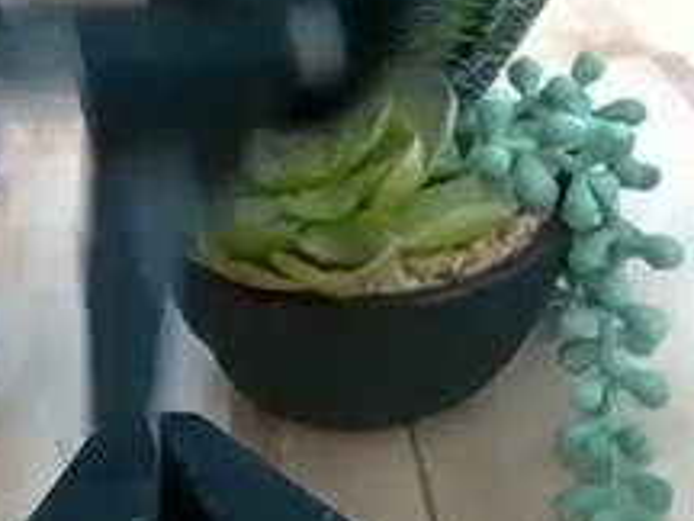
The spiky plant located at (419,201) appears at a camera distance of 233 millimetres.
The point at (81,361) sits 292 millimetres from the camera.
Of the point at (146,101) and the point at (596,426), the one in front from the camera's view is the point at (146,101).
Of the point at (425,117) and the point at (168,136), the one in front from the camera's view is the point at (168,136).
